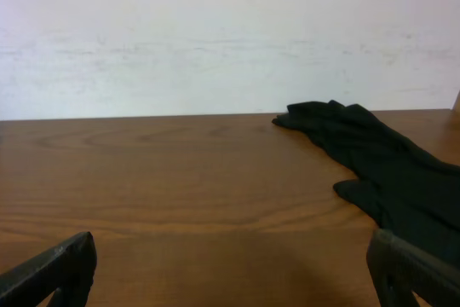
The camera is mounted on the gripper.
(1) Identify whether the shirt seen at (411,182) is left or right of the gripper in the image.
Solution: right
(2) What distance separates the shirt seen at (411,182) from the camera? No need to be exact.
Solution: It's about 382 mm away.
